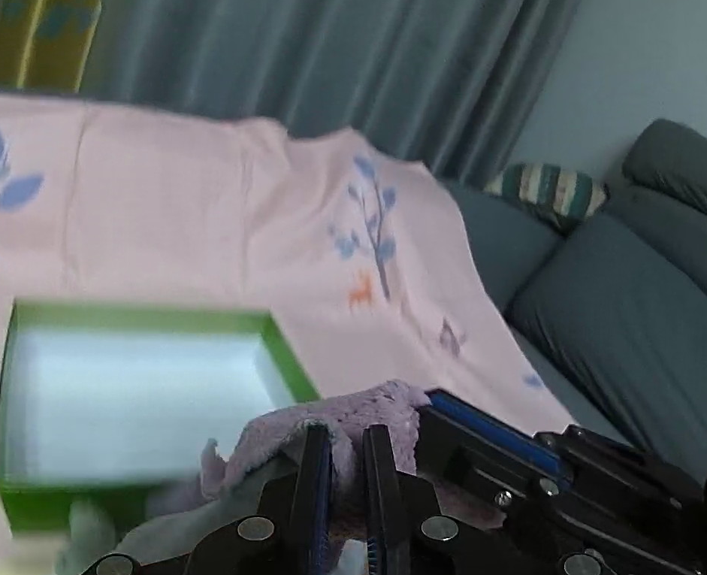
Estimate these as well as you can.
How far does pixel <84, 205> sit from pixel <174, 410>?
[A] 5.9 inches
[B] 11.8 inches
[B] 11.8 inches
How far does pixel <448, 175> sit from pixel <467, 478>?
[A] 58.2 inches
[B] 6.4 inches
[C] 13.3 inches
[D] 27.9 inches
[A] 58.2 inches
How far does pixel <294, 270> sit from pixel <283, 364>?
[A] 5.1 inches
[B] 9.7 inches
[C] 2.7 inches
[B] 9.7 inches
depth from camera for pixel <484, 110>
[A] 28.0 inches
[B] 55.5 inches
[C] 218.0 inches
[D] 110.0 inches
[B] 55.5 inches
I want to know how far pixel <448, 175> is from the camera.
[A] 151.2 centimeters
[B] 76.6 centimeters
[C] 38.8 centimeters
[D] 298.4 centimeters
[A] 151.2 centimeters
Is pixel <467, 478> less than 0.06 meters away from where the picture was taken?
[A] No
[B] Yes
[A] No
